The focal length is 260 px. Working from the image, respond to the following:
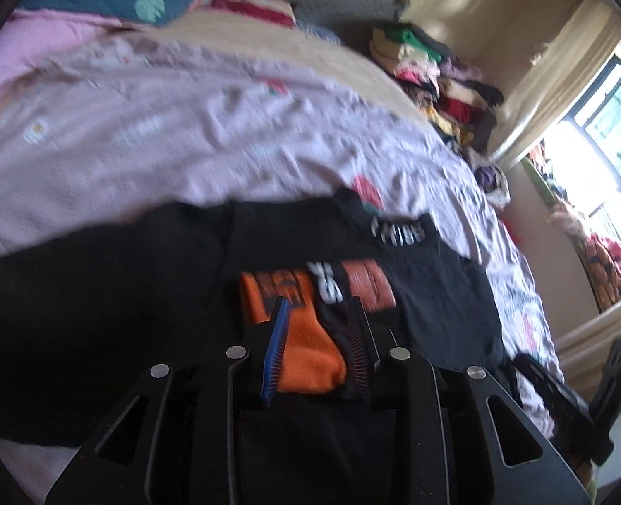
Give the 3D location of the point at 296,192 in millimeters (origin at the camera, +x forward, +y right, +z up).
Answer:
(255, -14, 61)

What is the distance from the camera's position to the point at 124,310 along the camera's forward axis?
119 millimetres

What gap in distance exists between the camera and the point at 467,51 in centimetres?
150.6

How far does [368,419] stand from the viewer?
0.154 metres

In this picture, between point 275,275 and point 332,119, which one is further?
point 332,119

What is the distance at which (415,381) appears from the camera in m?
0.061

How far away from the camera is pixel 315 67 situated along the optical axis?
0.628m

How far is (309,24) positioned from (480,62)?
5.426ft

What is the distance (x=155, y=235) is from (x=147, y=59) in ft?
1.081

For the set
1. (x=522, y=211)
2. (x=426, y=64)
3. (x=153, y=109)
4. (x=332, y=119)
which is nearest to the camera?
(x=153, y=109)

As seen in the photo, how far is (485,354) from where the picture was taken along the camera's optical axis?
0.817 ft

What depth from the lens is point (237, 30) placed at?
618 mm

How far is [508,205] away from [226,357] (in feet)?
6.579

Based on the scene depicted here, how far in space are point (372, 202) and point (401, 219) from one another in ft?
0.137

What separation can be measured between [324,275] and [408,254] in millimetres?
126

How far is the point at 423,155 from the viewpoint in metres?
0.525

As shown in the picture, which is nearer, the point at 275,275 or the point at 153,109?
the point at 275,275

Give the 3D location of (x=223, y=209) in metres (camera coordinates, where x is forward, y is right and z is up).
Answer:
(0.184, -0.066, 0.033)

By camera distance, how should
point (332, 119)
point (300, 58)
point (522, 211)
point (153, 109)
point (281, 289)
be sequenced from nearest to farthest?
1. point (281, 289)
2. point (153, 109)
3. point (332, 119)
4. point (300, 58)
5. point (522, 211)

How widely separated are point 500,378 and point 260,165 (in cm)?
39.2

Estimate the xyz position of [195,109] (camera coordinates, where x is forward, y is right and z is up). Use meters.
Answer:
(0.247, -0.139, 0.168)

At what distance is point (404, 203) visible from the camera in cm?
35.1
